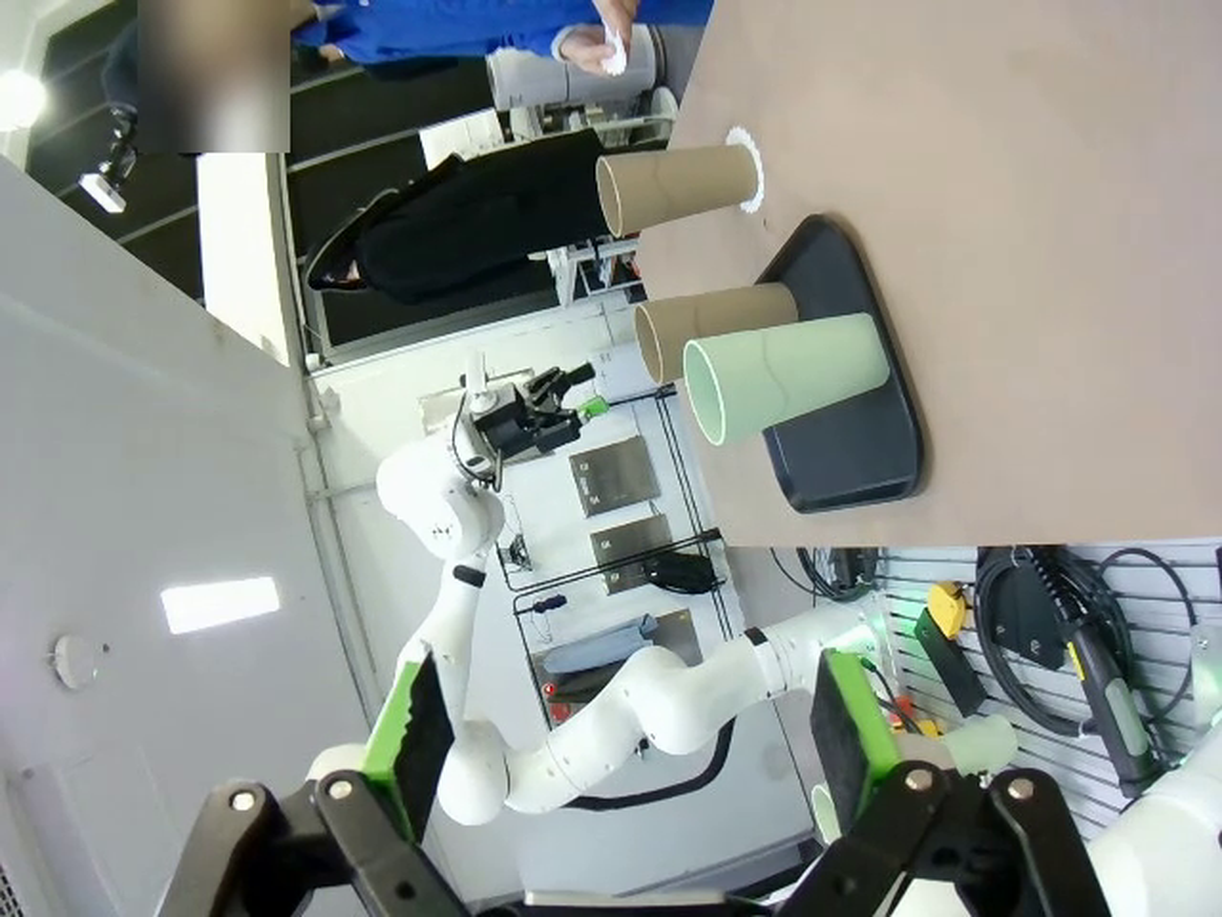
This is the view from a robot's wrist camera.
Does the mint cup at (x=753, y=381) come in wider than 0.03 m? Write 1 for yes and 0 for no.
1
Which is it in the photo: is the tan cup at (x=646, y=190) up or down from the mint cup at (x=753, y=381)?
Up
